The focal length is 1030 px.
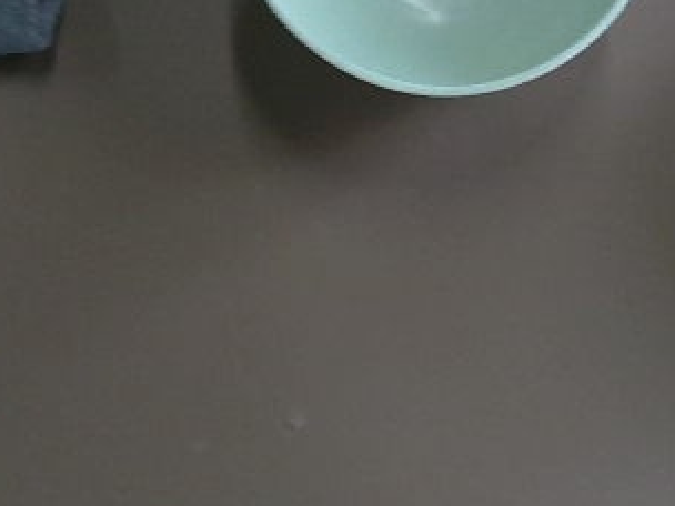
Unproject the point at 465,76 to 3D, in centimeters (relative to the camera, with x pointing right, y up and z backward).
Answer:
(4.1, 5.7, -32.9)

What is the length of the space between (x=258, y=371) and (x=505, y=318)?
3.51 inches

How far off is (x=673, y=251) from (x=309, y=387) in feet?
0.454

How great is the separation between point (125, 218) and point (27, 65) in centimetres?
6.6

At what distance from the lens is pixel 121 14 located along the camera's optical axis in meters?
0.373

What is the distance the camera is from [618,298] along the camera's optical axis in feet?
1.191

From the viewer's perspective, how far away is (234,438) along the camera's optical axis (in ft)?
1.213

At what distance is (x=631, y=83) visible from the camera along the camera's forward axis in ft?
1.192

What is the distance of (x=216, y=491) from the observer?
0.370 meters

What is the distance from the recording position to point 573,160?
364mm

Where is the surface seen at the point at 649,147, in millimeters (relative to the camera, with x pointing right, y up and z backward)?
(112, 38, -363)

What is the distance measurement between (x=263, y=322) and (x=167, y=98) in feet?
0.288

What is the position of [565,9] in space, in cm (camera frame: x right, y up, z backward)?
(7.6, 8.1, -33.5)

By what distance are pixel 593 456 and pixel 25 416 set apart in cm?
20.0

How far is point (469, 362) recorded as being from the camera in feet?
1.200

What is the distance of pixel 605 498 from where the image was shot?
0.363 m

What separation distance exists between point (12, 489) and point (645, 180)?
24.8 cm

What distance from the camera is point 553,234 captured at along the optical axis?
36.4 cm
